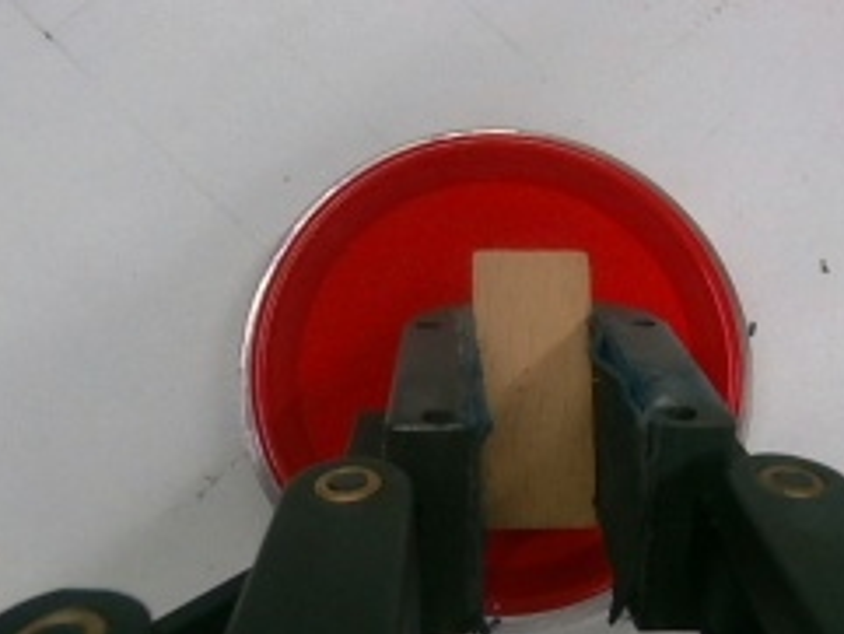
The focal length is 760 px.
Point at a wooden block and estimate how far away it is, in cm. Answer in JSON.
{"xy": [534, 299], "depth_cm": 10.3}
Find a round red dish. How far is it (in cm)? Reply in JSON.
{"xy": [467, 194], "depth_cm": 12.2}
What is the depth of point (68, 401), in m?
0.129
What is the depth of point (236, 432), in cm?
12.9
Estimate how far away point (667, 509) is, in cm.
8.3
